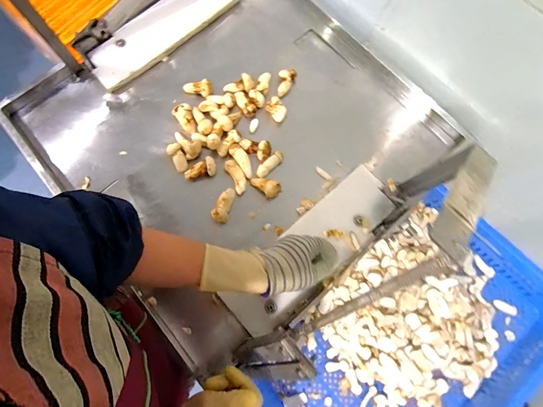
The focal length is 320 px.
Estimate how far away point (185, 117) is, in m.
0.550
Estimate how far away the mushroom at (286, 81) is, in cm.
58.2
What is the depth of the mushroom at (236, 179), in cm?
54.0
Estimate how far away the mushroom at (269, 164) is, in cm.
54.6
